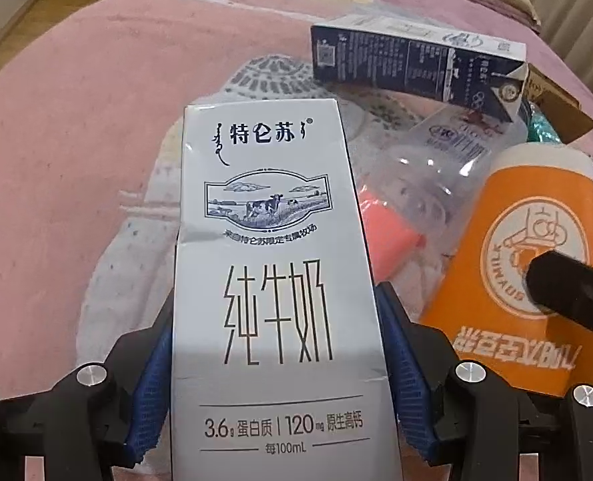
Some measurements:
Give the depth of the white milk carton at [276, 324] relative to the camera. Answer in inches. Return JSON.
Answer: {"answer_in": 3.8}
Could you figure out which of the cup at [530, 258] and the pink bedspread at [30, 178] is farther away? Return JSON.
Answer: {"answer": "pink bedspread"}
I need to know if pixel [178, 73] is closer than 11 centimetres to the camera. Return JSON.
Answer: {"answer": false}
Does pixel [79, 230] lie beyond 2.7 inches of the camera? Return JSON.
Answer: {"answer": true}
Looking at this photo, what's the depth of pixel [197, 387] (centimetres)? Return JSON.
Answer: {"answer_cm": 8.9}
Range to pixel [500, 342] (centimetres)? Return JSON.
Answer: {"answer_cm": 11.8}
